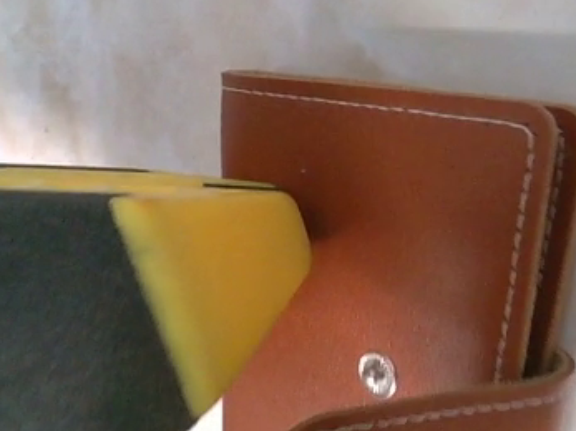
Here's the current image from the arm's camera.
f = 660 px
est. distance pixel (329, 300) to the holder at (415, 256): 0.024 metres
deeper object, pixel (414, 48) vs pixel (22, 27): Pixel (22, 27)
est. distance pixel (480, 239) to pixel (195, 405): 0.051 metres
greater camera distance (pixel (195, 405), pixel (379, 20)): Pixel (379, 20)
